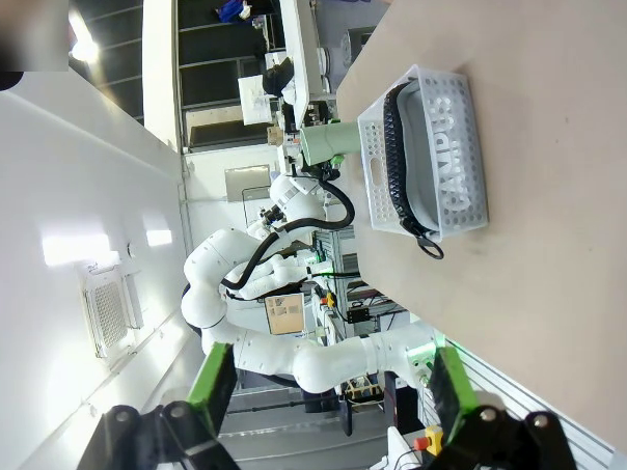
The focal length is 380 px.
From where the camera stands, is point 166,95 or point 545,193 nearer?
point 545,193

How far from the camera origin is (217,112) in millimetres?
5103

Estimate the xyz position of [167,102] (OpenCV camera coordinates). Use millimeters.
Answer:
(-1978, -1823, 4693)

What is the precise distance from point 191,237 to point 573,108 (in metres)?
5.633

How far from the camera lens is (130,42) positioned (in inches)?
172.74

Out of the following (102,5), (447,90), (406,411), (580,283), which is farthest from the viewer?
(102,5)

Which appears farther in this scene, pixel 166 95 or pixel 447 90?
pixel 166 95

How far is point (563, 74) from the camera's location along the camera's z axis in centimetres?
26.4

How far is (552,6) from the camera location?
0.789 feet

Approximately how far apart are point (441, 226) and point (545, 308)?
15.9cm

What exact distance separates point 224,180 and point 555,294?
5.358m

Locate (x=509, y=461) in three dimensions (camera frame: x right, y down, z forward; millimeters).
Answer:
(54, 61, 80)

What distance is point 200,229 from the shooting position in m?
5.495

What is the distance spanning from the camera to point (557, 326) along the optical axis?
35.3 cm

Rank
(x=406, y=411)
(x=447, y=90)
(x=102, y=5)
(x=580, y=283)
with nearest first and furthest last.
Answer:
(x=580, y=283), (x=447, y=90), (x=406, y=411), (x=102, y=5)

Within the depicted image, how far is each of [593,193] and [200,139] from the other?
5522mm

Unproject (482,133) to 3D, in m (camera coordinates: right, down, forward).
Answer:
(0.212, -0.128, 0.432)

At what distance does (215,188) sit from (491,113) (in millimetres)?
5303

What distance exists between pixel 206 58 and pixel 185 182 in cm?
184.5

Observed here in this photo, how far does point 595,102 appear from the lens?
0.773 ft

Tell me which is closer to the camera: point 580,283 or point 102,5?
point 580,283

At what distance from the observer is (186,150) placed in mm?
5254

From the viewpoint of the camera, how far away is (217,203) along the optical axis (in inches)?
214.73
